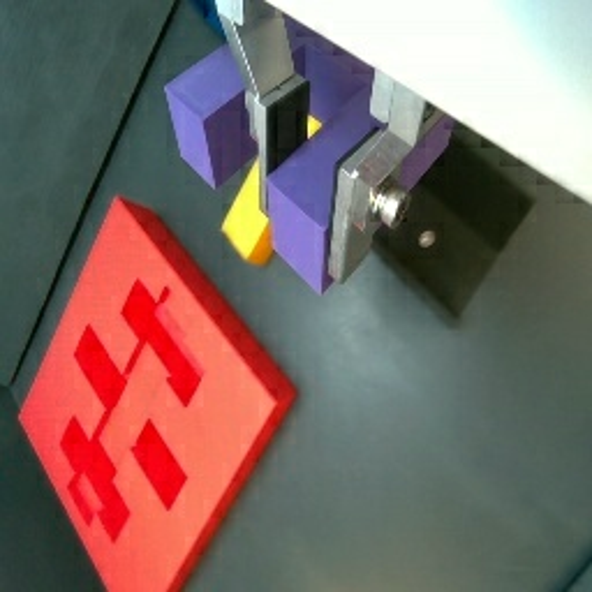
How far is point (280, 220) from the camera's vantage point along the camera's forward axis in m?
0.158

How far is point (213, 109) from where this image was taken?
0.176 m

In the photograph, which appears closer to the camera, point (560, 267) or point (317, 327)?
point (560, 267)

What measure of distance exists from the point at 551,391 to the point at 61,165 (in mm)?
522

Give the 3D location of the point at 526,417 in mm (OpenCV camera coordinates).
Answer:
(181, 68, 274)

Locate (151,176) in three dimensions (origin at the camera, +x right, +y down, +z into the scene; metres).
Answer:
(-0.160, -0.106, 0.419)

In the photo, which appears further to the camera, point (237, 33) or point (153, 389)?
point (153, 389)

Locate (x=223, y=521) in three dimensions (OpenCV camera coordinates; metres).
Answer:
(-0.067, 0.171, 0.368)

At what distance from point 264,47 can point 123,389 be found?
0.347 m

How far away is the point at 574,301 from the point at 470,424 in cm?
10.1

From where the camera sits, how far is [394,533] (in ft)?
1.005

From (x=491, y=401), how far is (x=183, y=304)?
266mm

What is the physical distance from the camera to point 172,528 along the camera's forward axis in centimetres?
32.8

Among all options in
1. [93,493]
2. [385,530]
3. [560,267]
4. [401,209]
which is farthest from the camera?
[93,493]

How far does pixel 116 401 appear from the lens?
382mm

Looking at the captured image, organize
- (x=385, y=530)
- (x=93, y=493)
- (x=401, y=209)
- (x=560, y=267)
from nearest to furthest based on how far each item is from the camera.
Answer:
(x=401, y=209)
(x=560, y=267)
(x=385, y=530)
(x=93, y=493)

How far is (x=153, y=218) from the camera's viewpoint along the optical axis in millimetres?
395

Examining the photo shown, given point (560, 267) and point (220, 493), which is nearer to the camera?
point (560, 267)

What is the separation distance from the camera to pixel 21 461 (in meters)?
0.453

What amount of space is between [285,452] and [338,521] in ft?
0.218

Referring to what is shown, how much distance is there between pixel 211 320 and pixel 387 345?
154 millimetres

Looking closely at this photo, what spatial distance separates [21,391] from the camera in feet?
1.610

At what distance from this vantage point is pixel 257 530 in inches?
13.91
